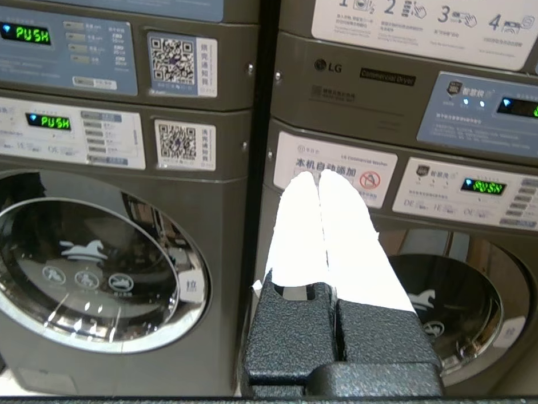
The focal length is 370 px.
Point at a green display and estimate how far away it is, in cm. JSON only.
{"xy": [484, 187], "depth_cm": 60.0}
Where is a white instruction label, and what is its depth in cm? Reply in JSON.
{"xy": [477, 28], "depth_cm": 46.9}
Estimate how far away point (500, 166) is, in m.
0.576
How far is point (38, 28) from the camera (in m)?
0.515
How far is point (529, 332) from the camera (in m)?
0.836
